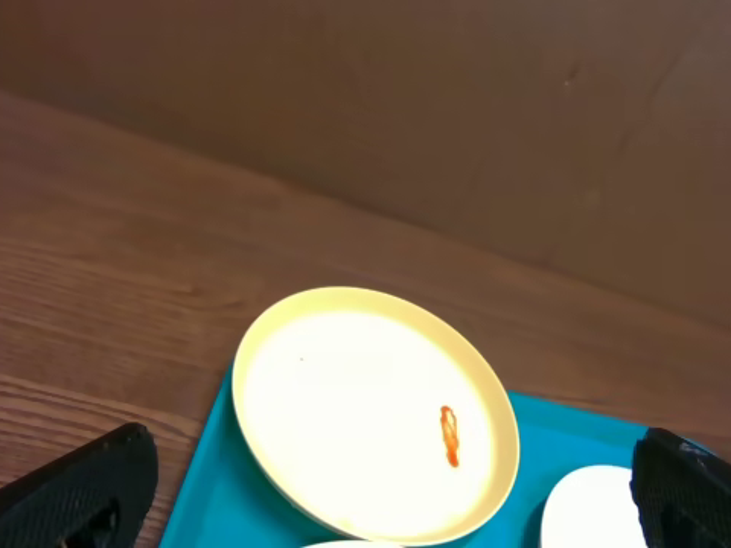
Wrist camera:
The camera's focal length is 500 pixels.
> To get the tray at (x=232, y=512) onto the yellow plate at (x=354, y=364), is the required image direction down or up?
Up
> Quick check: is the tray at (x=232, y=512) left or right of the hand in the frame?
Left
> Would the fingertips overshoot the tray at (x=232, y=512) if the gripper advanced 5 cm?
Nope
